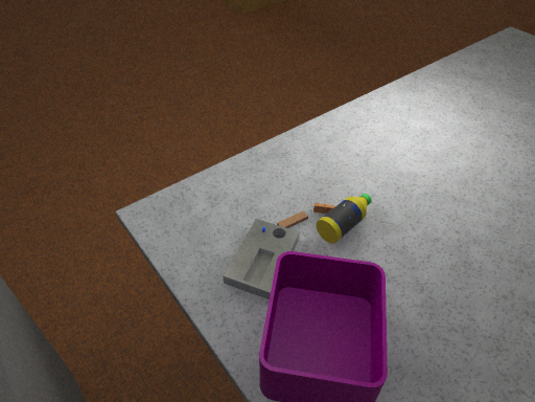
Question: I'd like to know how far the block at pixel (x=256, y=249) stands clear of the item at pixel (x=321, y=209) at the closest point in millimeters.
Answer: 100 millimetres

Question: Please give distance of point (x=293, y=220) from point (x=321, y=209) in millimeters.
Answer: 82 millimetres

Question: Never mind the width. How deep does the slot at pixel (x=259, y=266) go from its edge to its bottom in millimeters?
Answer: 13 millimetres

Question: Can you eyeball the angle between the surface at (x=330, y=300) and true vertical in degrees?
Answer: 90°

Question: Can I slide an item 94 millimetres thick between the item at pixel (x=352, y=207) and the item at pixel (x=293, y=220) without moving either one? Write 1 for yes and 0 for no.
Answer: 0

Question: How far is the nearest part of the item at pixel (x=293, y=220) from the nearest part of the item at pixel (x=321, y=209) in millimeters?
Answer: 25 millimetres

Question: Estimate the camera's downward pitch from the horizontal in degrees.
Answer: 46°

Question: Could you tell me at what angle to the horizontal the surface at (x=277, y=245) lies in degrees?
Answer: 0°

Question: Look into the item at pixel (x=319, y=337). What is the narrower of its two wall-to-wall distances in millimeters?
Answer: 200 millimetres

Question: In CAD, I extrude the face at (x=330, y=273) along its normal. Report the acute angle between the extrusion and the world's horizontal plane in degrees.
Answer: 0°

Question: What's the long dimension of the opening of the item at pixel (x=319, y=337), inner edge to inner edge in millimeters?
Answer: 237 millimetres

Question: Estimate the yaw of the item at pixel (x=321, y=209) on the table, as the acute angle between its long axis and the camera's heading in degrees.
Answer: 80°

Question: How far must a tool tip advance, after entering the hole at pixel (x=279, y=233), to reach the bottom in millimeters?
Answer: 25 millimetres

